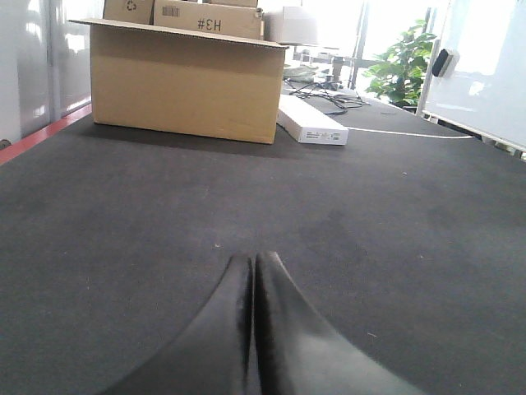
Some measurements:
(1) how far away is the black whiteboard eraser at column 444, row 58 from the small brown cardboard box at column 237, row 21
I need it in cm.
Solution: 109.5
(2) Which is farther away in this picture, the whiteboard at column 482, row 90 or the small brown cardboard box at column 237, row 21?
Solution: whiteboard
